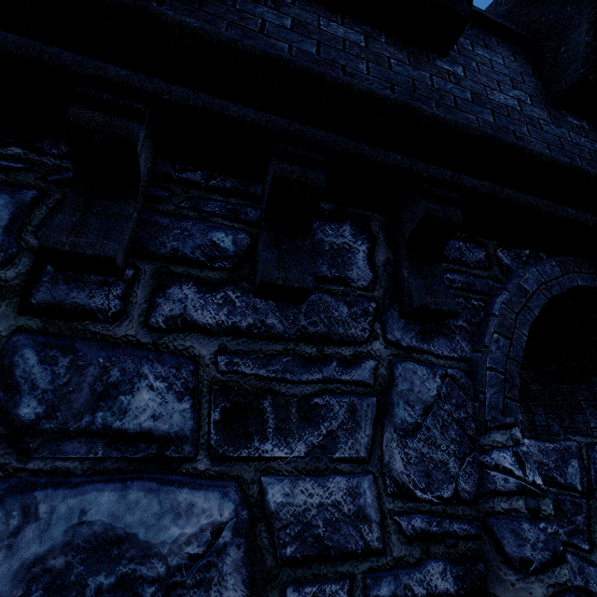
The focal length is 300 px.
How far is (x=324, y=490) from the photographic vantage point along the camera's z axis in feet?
4.96

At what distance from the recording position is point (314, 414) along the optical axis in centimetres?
163

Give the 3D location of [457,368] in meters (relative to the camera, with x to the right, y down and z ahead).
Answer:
(1.08, 0.48, 2.02)

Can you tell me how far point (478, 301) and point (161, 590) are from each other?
251 centimetres

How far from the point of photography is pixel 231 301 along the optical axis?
1.71m

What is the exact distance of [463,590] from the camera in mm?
1550

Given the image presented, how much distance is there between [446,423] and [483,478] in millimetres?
350

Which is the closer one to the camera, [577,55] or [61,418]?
[61,418]

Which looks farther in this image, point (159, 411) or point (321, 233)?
point (321, 233)

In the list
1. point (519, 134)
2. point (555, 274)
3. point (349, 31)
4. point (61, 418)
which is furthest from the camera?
point (555, 274)

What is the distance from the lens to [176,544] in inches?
49.9

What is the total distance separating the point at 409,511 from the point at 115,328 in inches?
71.3

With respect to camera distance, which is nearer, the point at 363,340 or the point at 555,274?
the point at 363,340

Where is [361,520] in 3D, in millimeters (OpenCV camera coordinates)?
(320, 1130, 1517)

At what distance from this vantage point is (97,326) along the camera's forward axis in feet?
4.79

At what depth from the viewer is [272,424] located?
1546mm

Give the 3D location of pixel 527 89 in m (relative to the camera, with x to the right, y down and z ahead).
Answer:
(2.11, -1.93, 2.75)

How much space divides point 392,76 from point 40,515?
3114 mm

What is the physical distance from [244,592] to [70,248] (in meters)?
1.70

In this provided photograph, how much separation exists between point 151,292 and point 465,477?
2.09 meters

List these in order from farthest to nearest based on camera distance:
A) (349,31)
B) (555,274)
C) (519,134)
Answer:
1. (555,274)
2. (519,134)
3. (349,31)

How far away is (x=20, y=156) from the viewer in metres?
1.63

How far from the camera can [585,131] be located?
9.22 feet
